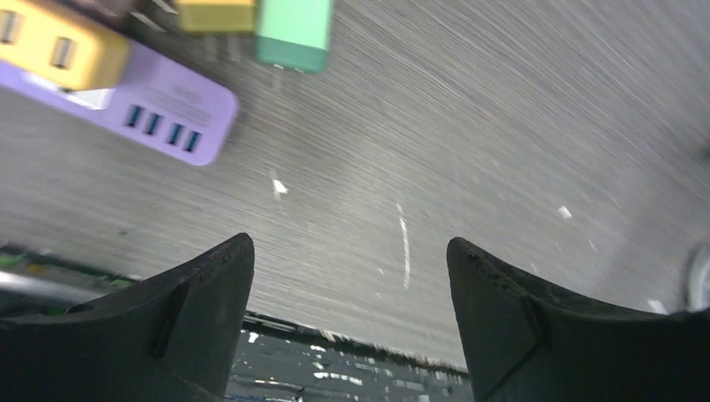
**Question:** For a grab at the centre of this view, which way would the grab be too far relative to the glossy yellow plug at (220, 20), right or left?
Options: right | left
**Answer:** right

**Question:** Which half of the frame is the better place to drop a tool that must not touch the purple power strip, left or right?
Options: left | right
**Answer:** right

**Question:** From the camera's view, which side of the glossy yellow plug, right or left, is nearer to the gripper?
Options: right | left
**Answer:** right

